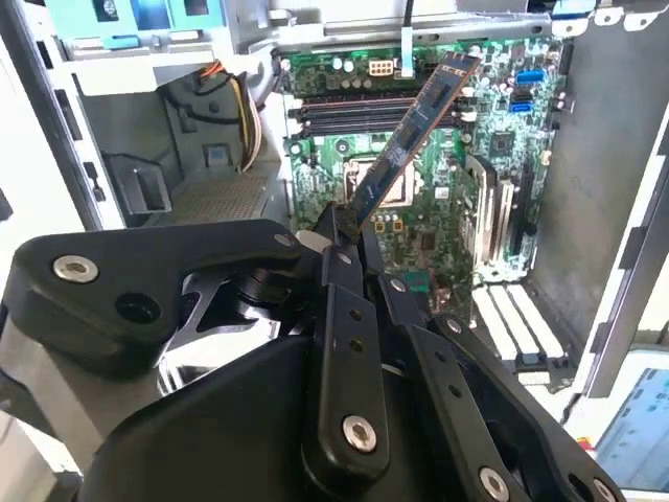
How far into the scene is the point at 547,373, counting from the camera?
34.3 centimeters.
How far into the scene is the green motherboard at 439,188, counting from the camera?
40.3 centimeters.
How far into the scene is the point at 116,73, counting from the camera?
21.4 centimeters.
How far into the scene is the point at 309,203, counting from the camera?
41.2 centimeters.
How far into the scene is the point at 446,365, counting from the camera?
8.7 centimeters.
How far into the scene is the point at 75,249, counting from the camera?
7.2 centimeters.
